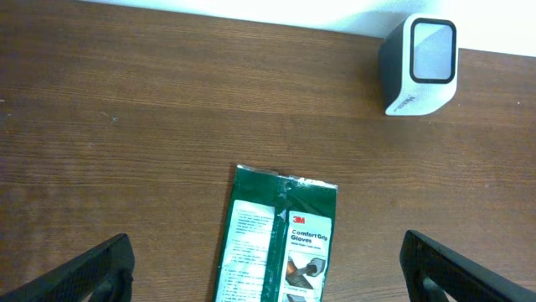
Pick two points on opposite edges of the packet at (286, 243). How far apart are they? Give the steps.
Actual size ≈ 13.5 cm
Edges: (224, 232), (329, 251)
Apparent size = sqrt((329 - 224)^2 + (251 - 232)^2) = 107 px
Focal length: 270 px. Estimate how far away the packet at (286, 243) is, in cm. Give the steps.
Depth = focal length * actual size / apparent size = 270 * 13.5 / 107 = 34.1 cm
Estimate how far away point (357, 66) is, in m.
0.434
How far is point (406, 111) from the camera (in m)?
0.410
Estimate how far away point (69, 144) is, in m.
0.321
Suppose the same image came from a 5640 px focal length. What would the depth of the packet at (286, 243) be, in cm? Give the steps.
Depth = focal length * actual size / apparent size = 5640 * 13.5 / 107 = 711.6 cm
